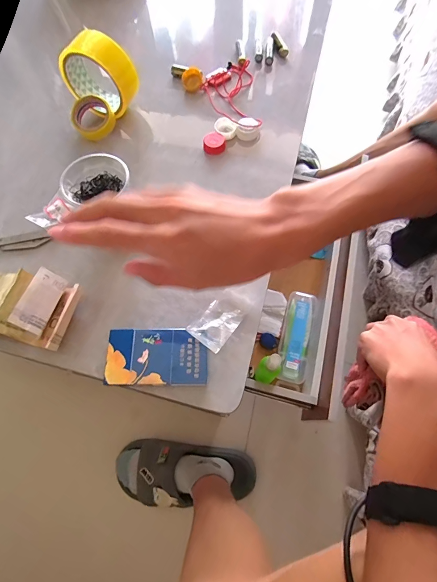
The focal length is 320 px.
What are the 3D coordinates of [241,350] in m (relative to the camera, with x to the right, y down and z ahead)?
(0.024, 0.062, 0.332)

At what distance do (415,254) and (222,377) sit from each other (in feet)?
0.69

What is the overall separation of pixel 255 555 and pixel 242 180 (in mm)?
439

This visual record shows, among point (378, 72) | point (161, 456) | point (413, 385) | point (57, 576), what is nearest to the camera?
point (413, 385)

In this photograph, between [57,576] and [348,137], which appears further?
[348,137]

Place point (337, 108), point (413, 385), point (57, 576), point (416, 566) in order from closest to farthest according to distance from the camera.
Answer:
1. point (416, 566)
2. point (413, 385)
3. point (57, 576)
4. point (337, 108)

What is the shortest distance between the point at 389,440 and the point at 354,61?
5.895 feet

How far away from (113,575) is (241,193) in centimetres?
110.8

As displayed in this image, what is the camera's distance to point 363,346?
36.9 centimetres

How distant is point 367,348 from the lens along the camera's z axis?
362 millimetres

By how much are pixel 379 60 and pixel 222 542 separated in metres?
1.65

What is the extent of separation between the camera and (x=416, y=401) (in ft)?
0.90

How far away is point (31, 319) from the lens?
31.1cm

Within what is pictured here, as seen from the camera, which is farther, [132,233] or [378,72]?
[378,72]

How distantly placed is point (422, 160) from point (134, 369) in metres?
0.30

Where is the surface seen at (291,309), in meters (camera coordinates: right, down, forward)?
(0.136, 0.036, 0.597)

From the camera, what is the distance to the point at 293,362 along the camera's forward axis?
0.54 m

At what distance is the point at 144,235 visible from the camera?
0.713ft

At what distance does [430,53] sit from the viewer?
0.83 m

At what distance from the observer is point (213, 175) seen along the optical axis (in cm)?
43.1

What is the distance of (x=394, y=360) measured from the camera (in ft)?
1.05

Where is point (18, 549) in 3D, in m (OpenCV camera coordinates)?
(-0.516, 0.667, 0.824)

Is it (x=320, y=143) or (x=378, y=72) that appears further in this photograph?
(x=320, y=143)
